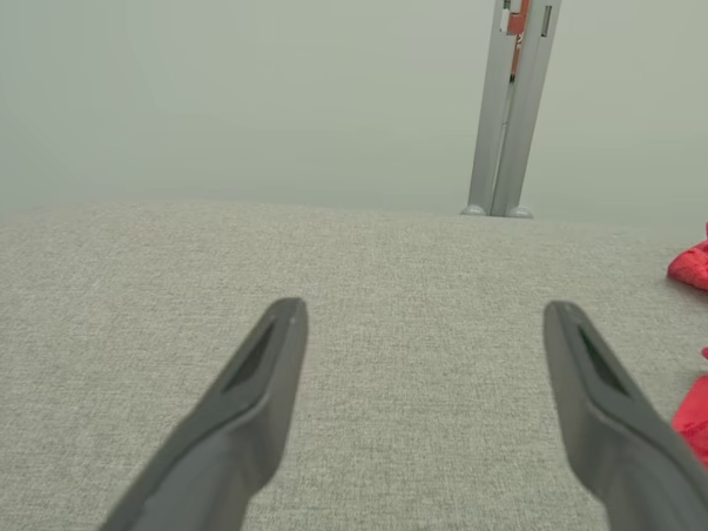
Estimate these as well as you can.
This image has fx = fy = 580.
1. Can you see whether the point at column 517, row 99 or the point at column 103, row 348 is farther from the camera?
point at column 517, row 99
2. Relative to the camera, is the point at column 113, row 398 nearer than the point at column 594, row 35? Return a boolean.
True
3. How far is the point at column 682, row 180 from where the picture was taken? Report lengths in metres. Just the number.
0.760
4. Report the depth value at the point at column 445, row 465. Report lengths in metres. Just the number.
0.232
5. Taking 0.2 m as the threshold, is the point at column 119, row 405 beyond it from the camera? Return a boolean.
True
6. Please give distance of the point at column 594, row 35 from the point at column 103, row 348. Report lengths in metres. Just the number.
0.648
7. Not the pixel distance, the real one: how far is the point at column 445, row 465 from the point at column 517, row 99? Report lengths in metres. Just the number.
0.592
